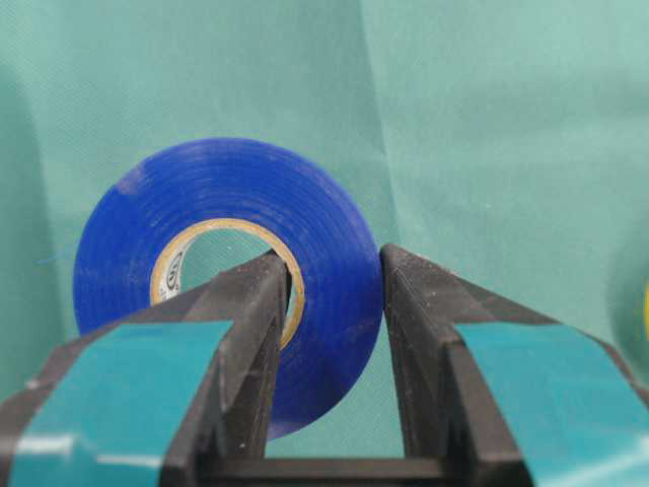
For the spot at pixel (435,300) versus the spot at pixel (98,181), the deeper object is the spot at pixel (98,181).
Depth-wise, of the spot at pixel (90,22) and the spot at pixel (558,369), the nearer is the spot at pixel (558,369).
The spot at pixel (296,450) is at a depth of 0.24 m.
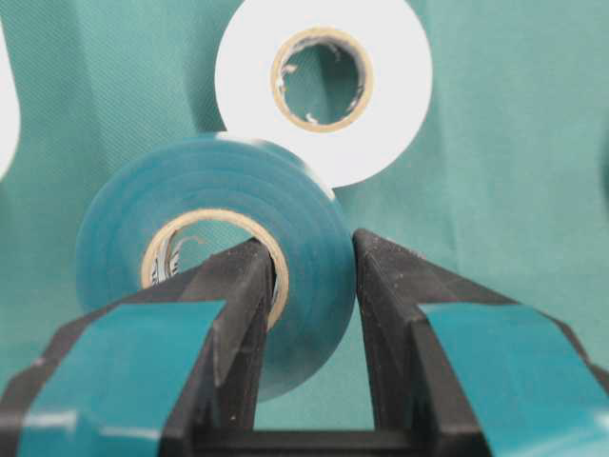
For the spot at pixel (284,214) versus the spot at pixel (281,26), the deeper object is the spot at pixel (281,26).
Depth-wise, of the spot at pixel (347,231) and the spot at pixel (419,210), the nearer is the spot at pixel (347,231).
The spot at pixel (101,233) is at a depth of 0.14 m.
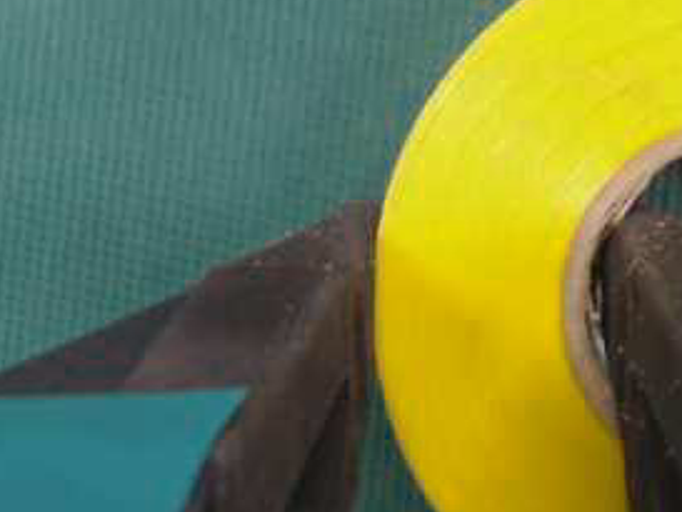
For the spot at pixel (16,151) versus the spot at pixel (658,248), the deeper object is the spot at pixel (16,151).
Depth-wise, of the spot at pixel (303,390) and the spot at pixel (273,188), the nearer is the spot at pixel (303,390).
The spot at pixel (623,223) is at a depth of 0.15 m.
